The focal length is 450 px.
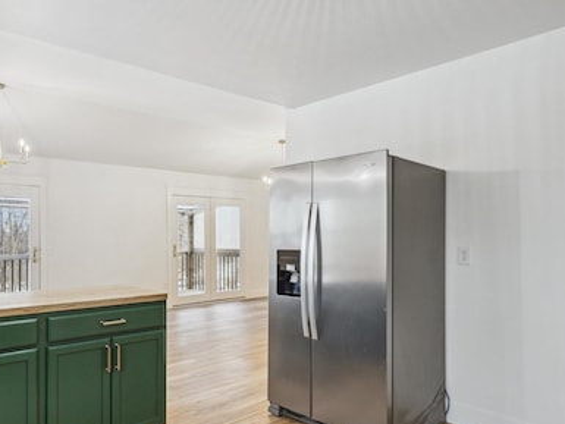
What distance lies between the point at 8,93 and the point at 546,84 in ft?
14.4

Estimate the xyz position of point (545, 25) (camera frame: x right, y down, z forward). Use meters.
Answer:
(1.48, -1.06, 2.95)

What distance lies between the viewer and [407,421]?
283cm

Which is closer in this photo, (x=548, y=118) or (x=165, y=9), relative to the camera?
(x=165, y=9)

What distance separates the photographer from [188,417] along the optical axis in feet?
9.98

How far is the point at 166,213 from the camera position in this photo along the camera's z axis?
745cm

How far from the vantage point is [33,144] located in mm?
5371

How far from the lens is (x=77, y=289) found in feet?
9.06

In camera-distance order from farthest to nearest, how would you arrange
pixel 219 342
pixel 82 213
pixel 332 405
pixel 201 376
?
pixel 82 213 → pixel 219 342 → pixel 201 376 → pixel 332 405

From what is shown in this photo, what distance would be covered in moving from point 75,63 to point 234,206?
522cm

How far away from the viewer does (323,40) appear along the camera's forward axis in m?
2.97

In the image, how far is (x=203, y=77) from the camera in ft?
11.4

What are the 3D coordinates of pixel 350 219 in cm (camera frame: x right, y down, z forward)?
(40, 5, 286)

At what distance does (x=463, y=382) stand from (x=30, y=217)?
17.9ft

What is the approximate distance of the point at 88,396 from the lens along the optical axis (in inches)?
89.7

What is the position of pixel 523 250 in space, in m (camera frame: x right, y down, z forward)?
(1.47, 0.25, 3.05)

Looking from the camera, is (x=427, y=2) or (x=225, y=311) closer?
(x=427, y=2)

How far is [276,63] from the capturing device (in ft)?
10.8

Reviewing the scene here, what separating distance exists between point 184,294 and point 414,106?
5456 mm

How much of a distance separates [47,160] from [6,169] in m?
0.57

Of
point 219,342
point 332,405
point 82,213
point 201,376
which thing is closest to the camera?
point 332,405

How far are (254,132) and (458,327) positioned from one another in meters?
3.79

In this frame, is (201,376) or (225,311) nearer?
(201,376)
